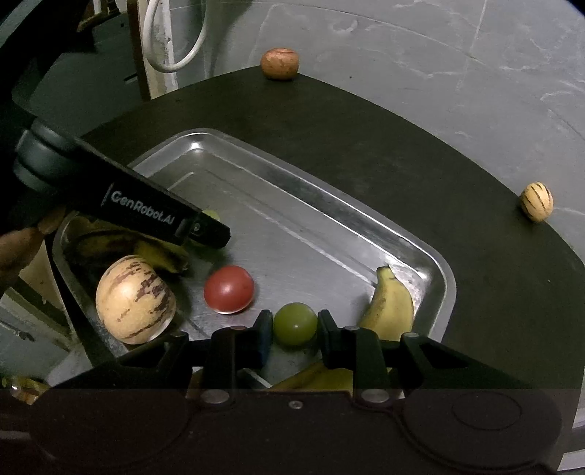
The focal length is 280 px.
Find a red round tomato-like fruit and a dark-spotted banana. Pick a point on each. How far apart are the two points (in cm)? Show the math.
Red round tomato-like fruit: at (229, 289), depth ≈ 16.0 cm
Dark-spotted banana: at (110, 245), depth ≈ 16.0 cm
Offset across the image ≈ 9.4 cm
Depth offset = 16.0 - 16.0 = 0.0 cm
Straight-line distance = √(offset across the image² + depth offset²) = √(9.4² + 0.0²) = 9.4 cm
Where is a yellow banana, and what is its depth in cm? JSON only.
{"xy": [391, 311], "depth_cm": 14.8}
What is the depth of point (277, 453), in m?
0.039
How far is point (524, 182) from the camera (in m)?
0.286
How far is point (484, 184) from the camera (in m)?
0.298
